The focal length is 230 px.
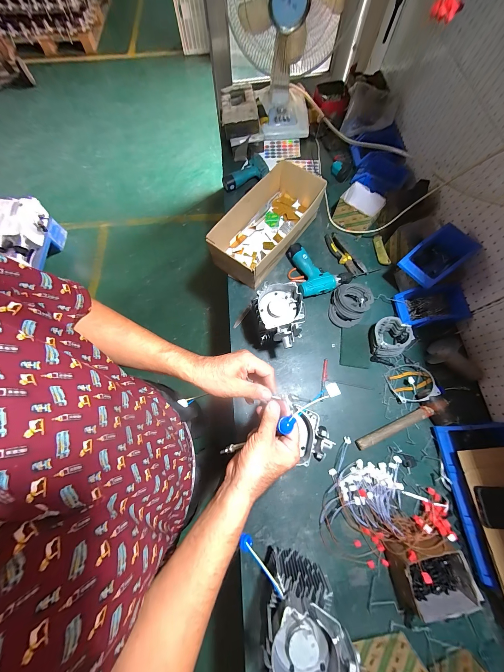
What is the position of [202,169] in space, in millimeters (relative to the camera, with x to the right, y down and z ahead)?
(-425, -1415, 1943)

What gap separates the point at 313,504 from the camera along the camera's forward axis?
1.996 feet

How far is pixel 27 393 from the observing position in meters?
0.178

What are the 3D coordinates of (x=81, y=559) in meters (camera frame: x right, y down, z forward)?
(-0.121, 0.160, 0.163)

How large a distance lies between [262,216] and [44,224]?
158.1cm

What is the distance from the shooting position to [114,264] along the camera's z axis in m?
1.720

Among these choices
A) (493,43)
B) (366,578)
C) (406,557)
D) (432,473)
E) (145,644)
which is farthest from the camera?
(493,43)

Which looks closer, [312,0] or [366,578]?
[366,578]

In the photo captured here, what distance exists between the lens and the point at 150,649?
0.232 meters

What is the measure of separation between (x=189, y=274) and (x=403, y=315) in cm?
136.8

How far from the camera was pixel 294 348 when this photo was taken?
0.750 metres

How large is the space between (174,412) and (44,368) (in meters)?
0.247

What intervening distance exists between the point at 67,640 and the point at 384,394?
0.758 m

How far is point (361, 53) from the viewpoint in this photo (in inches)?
51.44

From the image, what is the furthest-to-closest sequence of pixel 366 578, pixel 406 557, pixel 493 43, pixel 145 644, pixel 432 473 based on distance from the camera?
pixel 493 43 > pixel 432 473 > pixel 366 578 > pixel 406 557 > pixel 145 644

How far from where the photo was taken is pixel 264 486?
29.8 centimetres

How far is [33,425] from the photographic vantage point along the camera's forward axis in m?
0.173

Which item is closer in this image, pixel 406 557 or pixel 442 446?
pixel 406 557

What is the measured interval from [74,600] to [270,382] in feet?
0.933

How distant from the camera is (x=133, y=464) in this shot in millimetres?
256

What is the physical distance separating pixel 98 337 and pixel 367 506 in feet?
2.451

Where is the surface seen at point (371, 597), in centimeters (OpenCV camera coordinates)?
(28.6, 62.8, 55.0)
